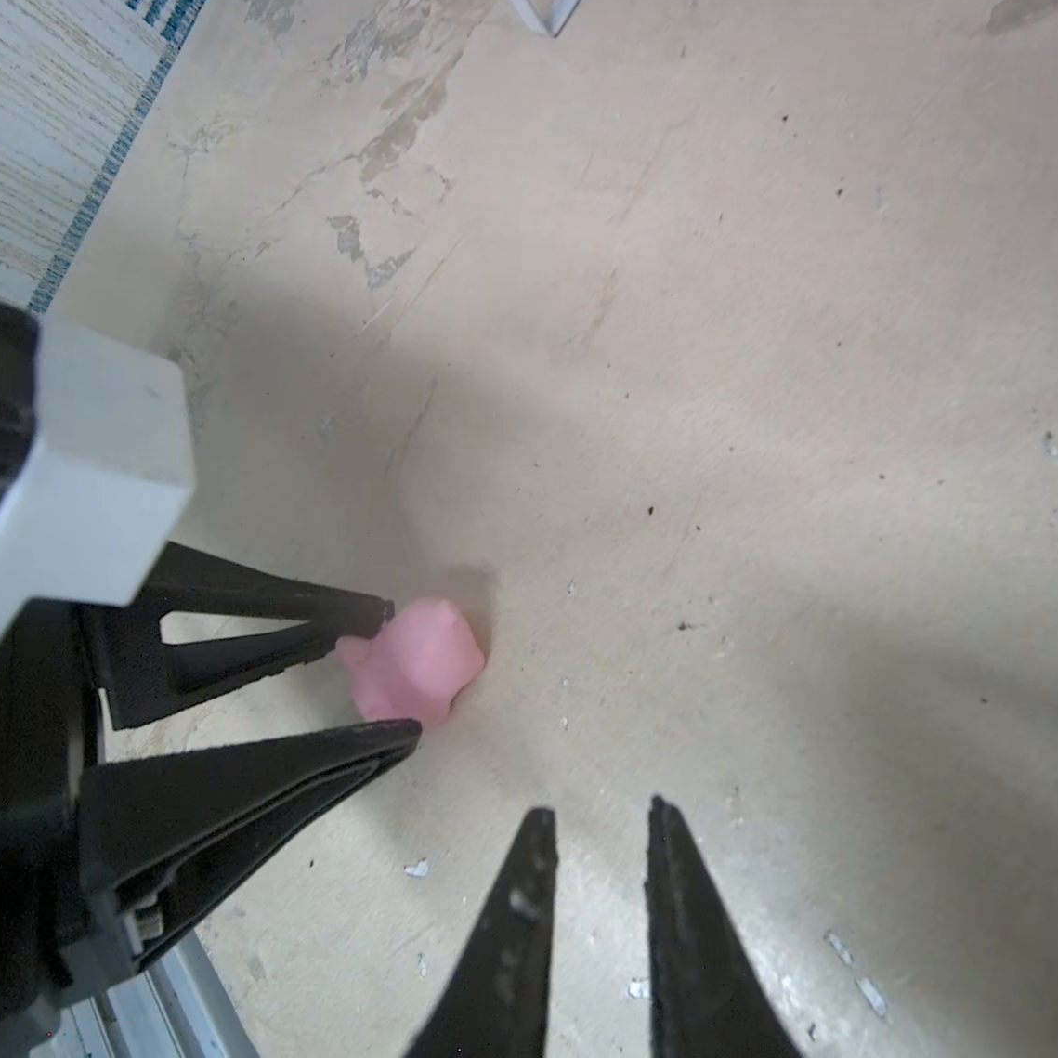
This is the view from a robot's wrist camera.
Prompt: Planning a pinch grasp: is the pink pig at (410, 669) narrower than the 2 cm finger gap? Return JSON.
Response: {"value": false}

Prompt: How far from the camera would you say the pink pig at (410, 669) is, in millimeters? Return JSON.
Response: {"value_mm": 192}

